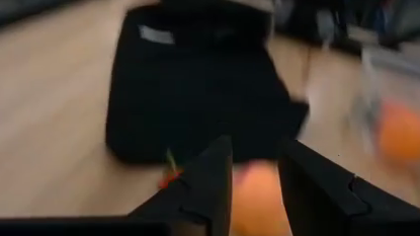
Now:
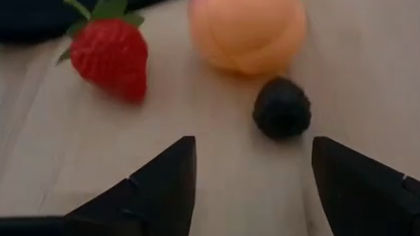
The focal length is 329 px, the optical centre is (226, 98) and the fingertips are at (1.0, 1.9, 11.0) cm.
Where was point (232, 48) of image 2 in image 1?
[243, 217]
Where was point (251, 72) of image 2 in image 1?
[251, 232]
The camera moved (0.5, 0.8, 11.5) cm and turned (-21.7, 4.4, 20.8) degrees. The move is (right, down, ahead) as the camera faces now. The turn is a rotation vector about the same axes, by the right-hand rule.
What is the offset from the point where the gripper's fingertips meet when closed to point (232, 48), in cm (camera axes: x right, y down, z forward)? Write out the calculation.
Same point in image 1: (243, 217)
Lens distortion: small
Corrected for the turn = (243, 217) rotated by (21.7, -4.4, -20.8) degrees = (235, 82)
Disparity in y = 82 - 48 = 34 px
Pixels from centre = 82 - 98 = -16 px
Depth = (focal length × move down - pixels from centre × move ahead) / disparity = (329 × 0.8 - (-16) × 11.5) / 34 = (263.2 - (-184)) / 34 = 447.2 / 34 = 13.2 cm
Right of the camera = (x - centre x) × depth / focal length = (232 - 226) × 13.2 / 329 = 0.2 cm
Down from the camera = (y - centre y) × depth / focal length = (48 - 98) × 13.2 / 329 = -2.0 cm
From the fingertips = (right, down, depth) - fingertips = (0.2, -2.0, 13.2) - (1.0, 1.9, 11.0) = (-0.8, -3.9, 2.2) cm
If I closed now, would that point be between the fingertips? no
